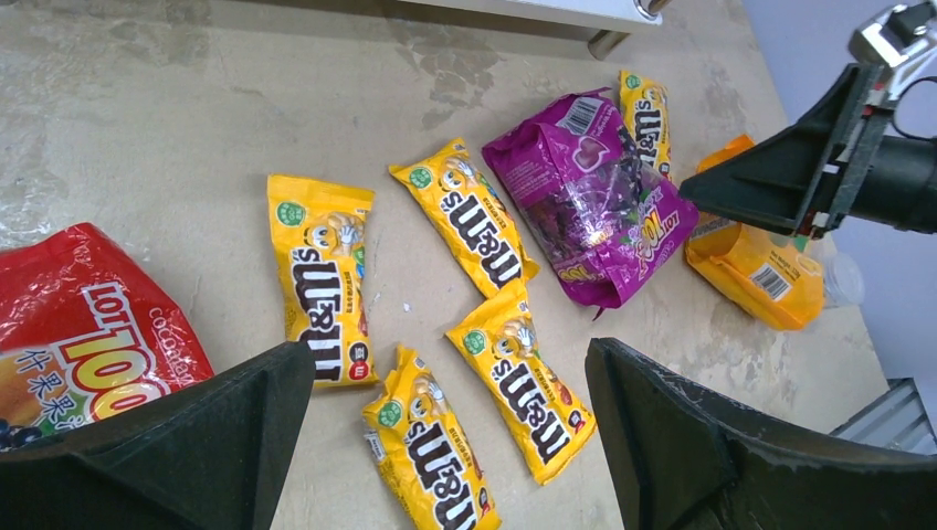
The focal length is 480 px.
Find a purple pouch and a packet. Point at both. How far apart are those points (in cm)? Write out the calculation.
Purple pouch: at (607, 214), depth ~ 34.2 cm
Packet: at (320, 209), depth ~ 28.8 cm
Offset across the image ~ 18.9 cm
Depth offset = 34.2 - 28.8 = 5.4 cm
Straight-line distance = sqrt(offset across the image**2 + depth offset**2) = sqrt(18.9**2 + 5.4**2) = 19.7 cm
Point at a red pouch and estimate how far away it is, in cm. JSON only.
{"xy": [102, 352], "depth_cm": 19.1}
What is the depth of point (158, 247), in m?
0.26
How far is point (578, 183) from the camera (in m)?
0.34
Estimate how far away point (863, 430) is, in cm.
54.8
